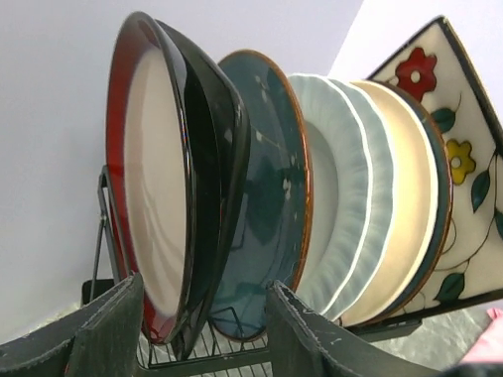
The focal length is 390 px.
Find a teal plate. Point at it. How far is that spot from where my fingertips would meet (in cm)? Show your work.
Where the fingertips would meet: at (203, 286), depth ≈ 14.9 cm
Teal plate: at (270, 245), depth ≈ 24.1 cm
Forward = object depth - fingertip depth = 24.1 - 14.9 = 9.2 cm
Right of the fingertips ≈ 3.8 cm
Down from the fingertips ≈ -1.5 cm
Total distance = √(forward² + right² + down²) = √(9.2² + 3.8² + (-1.5)²) = 10.1 cm
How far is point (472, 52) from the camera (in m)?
0.651
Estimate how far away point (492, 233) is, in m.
0.264
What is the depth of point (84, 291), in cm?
49.8
